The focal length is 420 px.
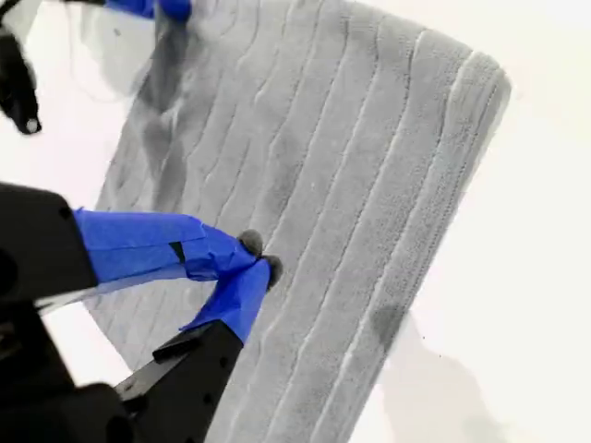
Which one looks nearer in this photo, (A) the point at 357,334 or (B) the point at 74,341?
(A) the point at 357,334

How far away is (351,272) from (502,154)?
0.304 feet

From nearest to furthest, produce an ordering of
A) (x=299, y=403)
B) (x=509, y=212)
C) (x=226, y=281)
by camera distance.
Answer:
1. (x=226, y=281)
2. (x=509, y=212)
3. (x=299, y=403)

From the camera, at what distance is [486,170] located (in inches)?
7.11

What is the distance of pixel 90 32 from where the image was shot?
45.5 centimetres

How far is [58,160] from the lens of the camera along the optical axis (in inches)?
19.43

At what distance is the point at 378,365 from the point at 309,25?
0.196 metres

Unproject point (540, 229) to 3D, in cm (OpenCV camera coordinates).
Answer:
(9.6, 0.3, 16.7)

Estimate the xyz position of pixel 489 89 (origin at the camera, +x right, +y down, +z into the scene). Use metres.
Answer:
(0.082, -0.057, 0.181)

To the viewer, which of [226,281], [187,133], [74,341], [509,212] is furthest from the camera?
[74,341]

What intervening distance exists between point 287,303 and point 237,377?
0.066m

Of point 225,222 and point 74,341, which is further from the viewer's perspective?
point 74,341

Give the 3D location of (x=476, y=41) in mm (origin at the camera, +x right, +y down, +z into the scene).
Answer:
(78, -79, 185)

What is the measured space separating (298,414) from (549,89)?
8.01 inches

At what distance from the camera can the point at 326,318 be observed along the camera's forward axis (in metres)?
0.231

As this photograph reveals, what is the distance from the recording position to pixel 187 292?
0.313m

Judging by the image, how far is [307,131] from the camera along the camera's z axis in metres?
0.245

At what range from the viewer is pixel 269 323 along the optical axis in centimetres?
25.6

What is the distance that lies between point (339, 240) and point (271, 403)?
0.109 metres

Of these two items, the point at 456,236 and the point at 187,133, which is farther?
the point at 187,133

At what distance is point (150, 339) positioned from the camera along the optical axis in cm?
34.0

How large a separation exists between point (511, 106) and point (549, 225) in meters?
0.052

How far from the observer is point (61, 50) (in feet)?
1.645
